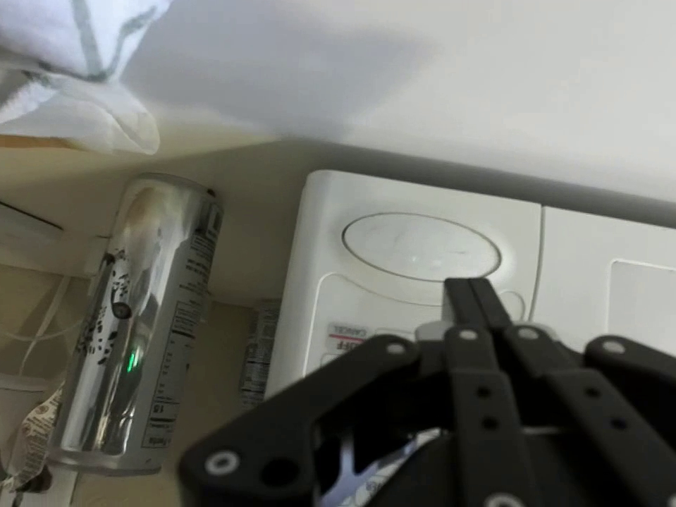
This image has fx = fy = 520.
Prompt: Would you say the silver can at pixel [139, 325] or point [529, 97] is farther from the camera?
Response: The silver can at pixel [139, 325]

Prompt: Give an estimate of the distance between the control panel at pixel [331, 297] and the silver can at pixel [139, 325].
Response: 11.2cm

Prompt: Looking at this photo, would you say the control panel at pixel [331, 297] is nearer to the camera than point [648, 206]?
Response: Yep

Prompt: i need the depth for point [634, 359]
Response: 11.1cm

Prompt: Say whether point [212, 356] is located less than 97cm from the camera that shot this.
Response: Yep

